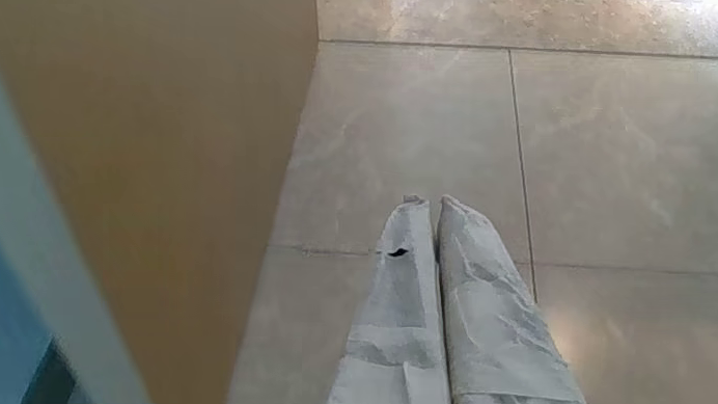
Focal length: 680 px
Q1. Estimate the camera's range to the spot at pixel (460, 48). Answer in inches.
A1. around 59.0 in

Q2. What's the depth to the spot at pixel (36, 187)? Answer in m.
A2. around 0.420 m

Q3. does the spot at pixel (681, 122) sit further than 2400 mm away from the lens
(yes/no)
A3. no

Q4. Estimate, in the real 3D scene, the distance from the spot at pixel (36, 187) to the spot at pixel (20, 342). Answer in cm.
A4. around 44.5 cm

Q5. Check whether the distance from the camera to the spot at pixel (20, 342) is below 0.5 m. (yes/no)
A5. no

